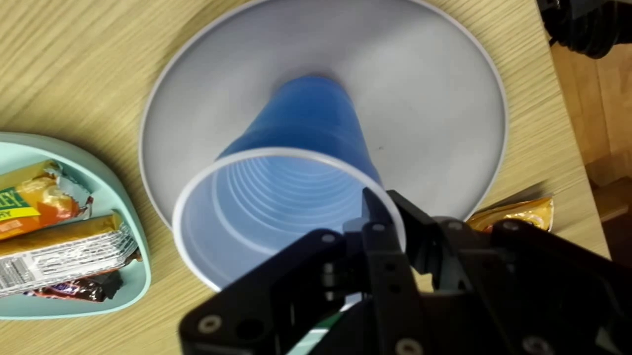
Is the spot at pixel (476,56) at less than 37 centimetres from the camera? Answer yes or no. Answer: yes
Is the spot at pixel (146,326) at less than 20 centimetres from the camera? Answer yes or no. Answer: no
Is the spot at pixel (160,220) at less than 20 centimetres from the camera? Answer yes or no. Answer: no
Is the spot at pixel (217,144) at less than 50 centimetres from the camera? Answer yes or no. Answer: yes
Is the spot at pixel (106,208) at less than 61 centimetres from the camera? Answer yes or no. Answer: yes
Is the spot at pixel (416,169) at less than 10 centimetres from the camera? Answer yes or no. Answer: no
